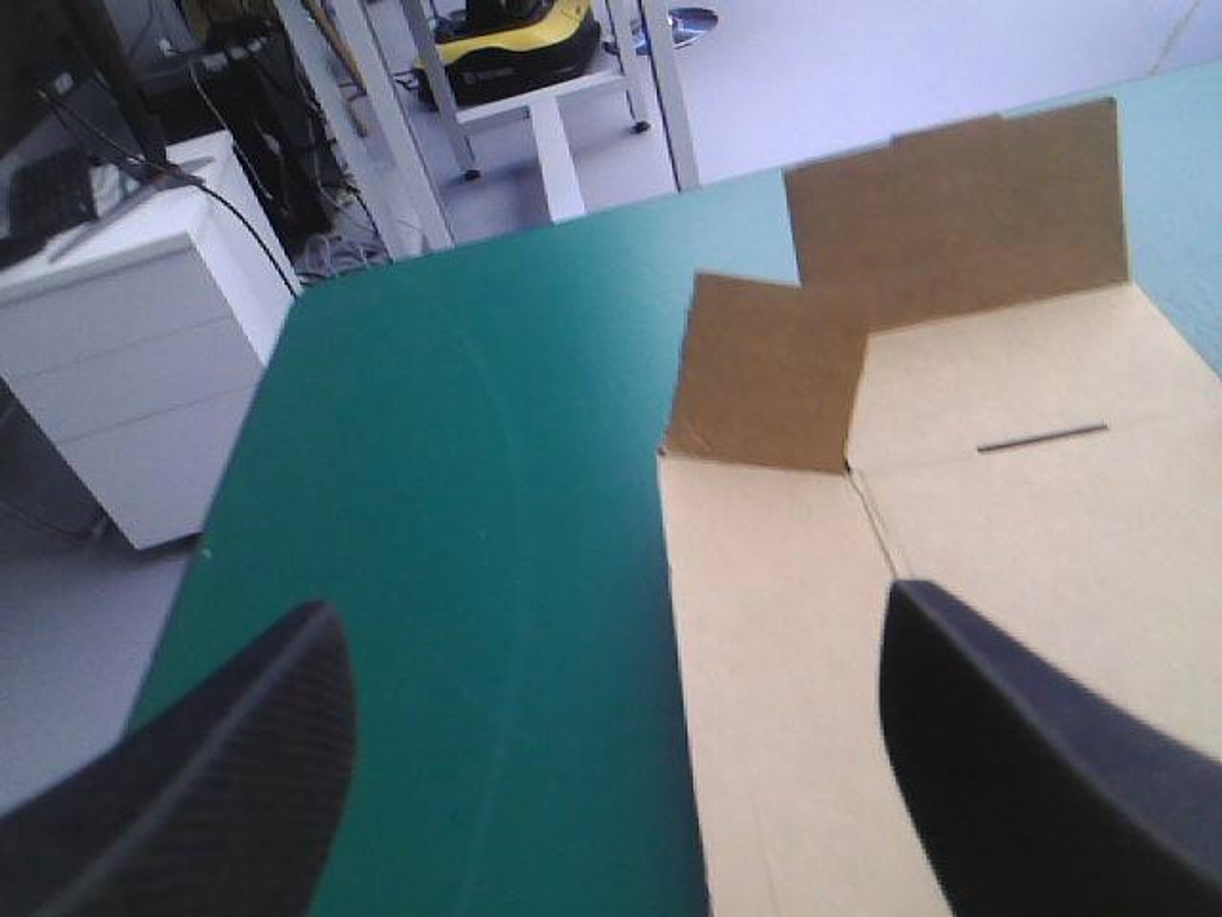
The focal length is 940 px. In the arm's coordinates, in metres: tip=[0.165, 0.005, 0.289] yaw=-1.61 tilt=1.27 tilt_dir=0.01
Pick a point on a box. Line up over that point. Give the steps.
Box: pixel (969, 411)
Spot straight below the gripper: below the picture
Error right in the picture ≈ 0.154 m
Error up in the picture ≈ 0.304 m
Picture right, in the arm's axes = (cos(yaw), sin(yaw)) = (cos(-1.61), sin(-1.61)) = (-0.039, -0.999)
Picture up, in the arm's axes = (-sin(yaw), cos(yaw)) = (0.999, -0.039)
Move = error right × picture right + error up × picture up = 0.154 × (-0.039, -0.999) + 0.304 × (0.999, -0.039) = (0.298, -0.166) m
Goal = tip + move = (0.165, 0.005) + (0.298, -0.166) = (0.463, -0.161) m
Distance to move = √(0.298² + (-0.166)²) = 0.341 m
Already lined up (within 0.02 m)? 0.341 ≥ 0.02, so no
